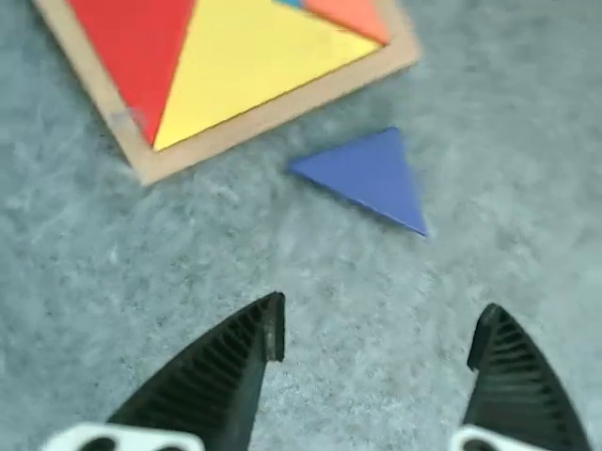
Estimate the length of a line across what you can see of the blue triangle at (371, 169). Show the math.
True span ≈ 3.4 cm
Edge pixels: (356, 202), (392, 128)
Span in pixels = √((392 − 356)² + (202 − 128)²) = 82 px
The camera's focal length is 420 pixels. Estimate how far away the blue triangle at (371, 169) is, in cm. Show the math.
Distance from the camera = focal length × true span / span in pixels = 420 × 3.4 / 82 = 17.4 cm
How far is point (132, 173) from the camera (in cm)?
16.9
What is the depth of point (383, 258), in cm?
18.9
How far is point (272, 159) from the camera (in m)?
0.175
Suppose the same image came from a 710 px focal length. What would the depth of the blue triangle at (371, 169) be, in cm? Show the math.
Distance from the camera = focal length × true span / span in pixels = 710 × 3.4 / 82 = 29.4 cm
